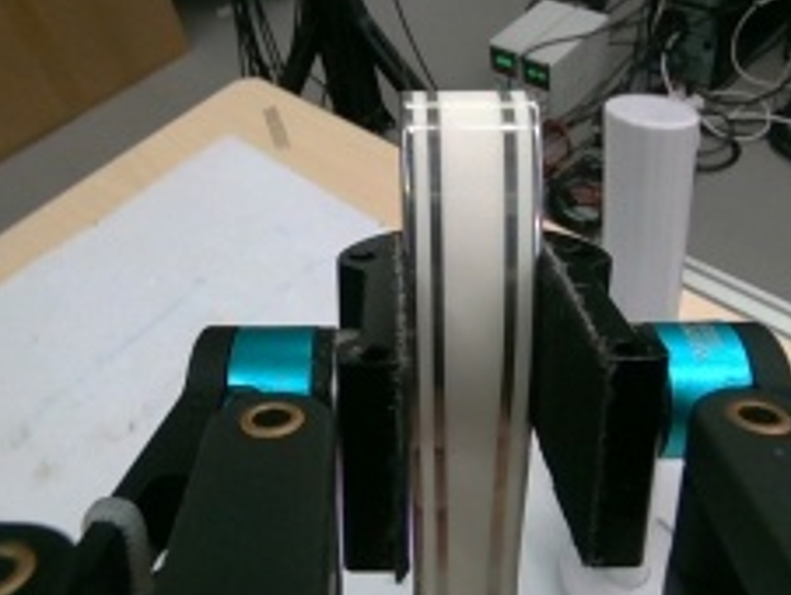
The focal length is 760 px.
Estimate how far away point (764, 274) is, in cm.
123.1
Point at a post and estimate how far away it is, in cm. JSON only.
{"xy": [649, 201], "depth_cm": 18.6}
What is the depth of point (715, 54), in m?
1.508
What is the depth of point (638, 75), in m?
1.597
